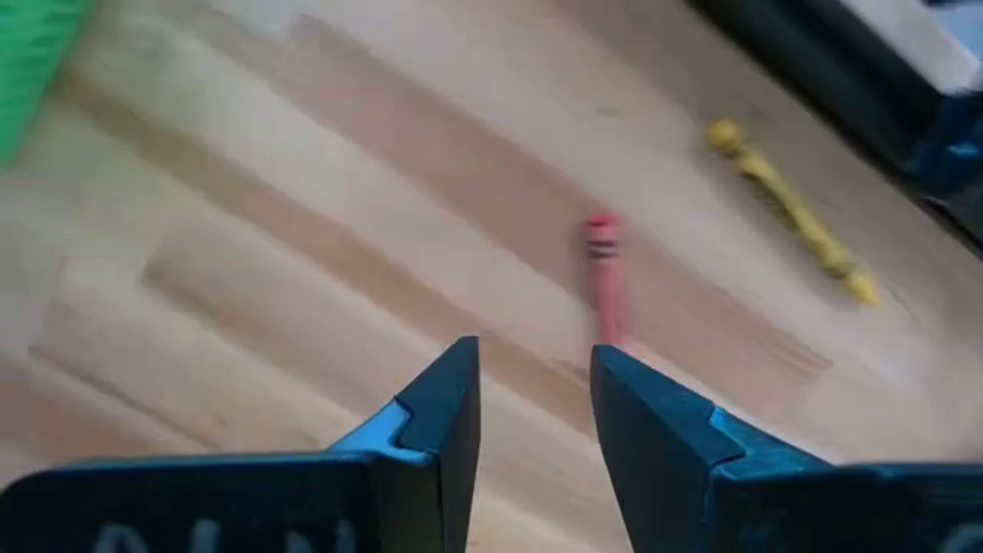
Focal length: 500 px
To line the gripper up with the red crayon at x=602, y=225, it needs to move 25 millimetres to the right.
The three-part move needed to put the fingertips on the yellow crayon at x=725, y=135 is 64 millimetres to the right, 42 millimetres up and 75 millimetres forward.
The z-distance from the camera to the red crayon at x=602, y=225 is 174 millimetres.
